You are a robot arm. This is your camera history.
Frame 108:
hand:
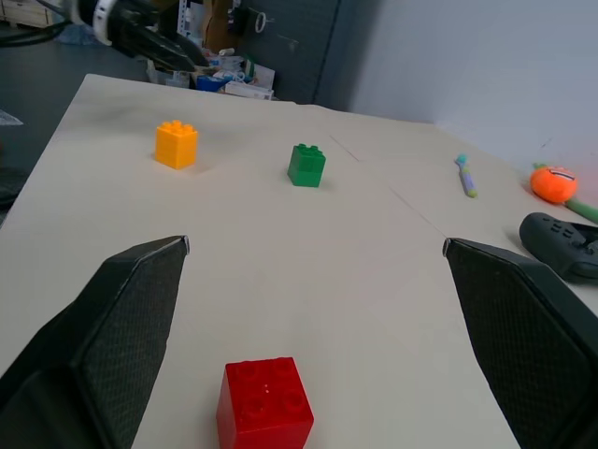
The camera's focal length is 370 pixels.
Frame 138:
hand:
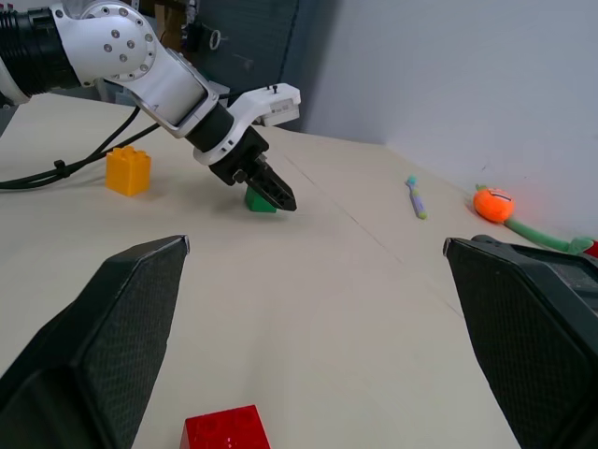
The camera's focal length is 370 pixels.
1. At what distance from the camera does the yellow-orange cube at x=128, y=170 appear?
around 35.2 cm
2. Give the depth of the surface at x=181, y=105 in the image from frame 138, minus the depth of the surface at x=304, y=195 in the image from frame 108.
-8.6 cm
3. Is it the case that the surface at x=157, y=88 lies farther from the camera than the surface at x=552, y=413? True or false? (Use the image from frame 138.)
true
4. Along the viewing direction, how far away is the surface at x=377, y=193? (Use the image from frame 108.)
around 45.7 cm
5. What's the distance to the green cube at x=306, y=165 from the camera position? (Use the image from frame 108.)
around 40.9 cm
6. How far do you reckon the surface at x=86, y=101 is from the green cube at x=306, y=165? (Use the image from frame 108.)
around 31.8 cm
